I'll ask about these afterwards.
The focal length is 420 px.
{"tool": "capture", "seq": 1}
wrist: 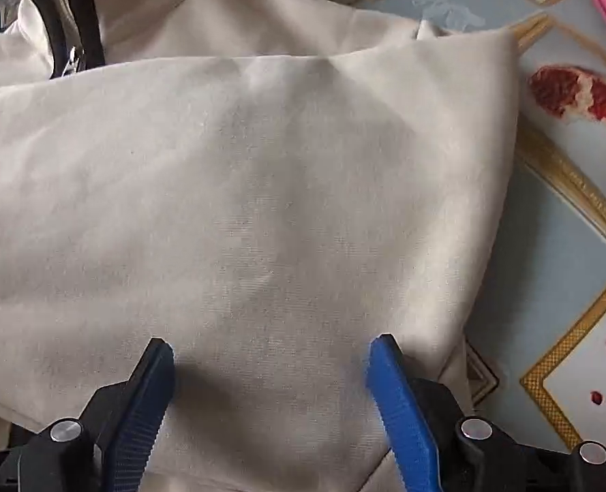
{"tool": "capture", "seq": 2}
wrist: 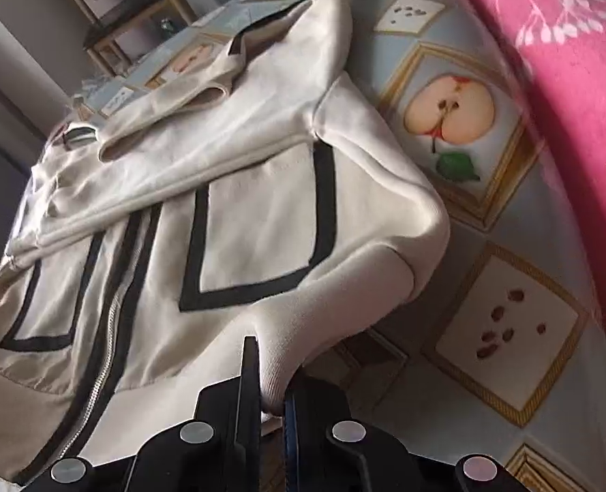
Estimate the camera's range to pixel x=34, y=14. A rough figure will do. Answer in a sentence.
I'd estimate 1351 mm.

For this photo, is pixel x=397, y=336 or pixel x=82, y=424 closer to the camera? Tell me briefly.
Pixel x=397, y=336, by the look of it.

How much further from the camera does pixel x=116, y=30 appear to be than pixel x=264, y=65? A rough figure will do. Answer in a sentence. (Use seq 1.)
That's about 32 mm.

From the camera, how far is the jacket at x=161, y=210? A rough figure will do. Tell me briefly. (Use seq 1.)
About 143 mm.

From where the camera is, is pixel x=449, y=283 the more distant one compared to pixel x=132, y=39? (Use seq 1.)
no

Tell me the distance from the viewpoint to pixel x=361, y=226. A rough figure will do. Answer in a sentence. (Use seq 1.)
Its depth is about 136 mm.

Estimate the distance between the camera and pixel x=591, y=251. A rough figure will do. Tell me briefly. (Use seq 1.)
131 mm or so.

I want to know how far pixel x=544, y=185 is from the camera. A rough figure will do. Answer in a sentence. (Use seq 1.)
It's about 148 mm away.

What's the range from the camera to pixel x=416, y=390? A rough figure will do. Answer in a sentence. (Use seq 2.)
The depth is 188 mm.

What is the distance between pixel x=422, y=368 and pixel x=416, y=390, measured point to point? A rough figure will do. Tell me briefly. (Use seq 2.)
~11 mm

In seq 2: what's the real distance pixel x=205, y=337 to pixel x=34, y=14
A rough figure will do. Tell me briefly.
1894 mm or so.

